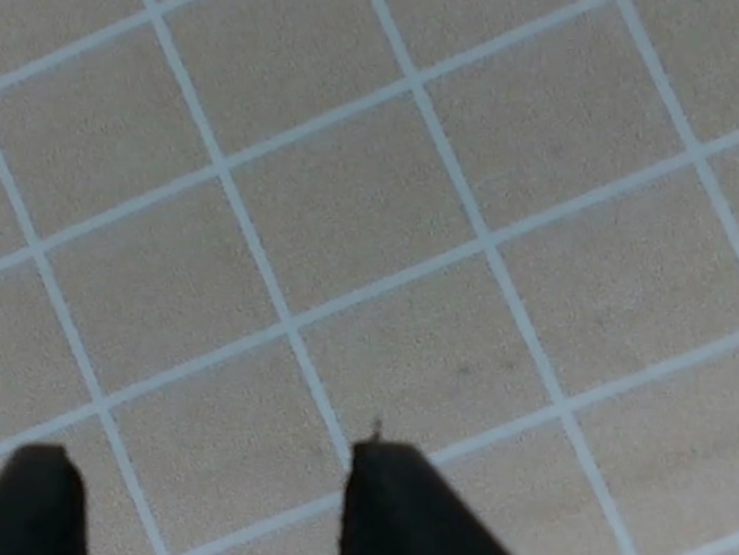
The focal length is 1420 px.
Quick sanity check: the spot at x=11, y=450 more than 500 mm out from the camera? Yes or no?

no

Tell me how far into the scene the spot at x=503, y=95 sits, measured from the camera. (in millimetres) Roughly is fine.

320

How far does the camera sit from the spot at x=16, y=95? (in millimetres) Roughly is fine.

324

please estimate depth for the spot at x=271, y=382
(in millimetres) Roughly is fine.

323

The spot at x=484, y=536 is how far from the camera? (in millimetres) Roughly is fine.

103

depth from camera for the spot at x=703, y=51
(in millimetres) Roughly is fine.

318

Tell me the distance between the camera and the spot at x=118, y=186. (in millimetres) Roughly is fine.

323

